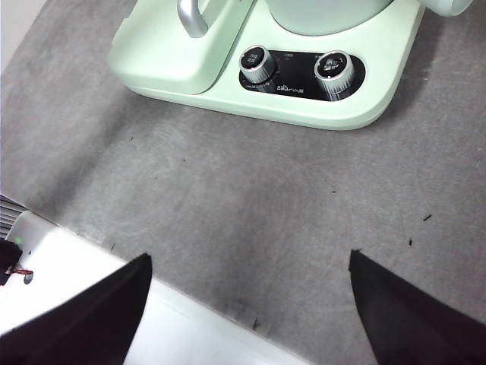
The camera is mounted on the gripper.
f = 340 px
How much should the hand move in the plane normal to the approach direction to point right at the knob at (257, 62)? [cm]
The gripper should go 1 centimeter right and 6 centimeters up.
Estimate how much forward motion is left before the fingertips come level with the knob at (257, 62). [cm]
About 26 centimeters along the axis.
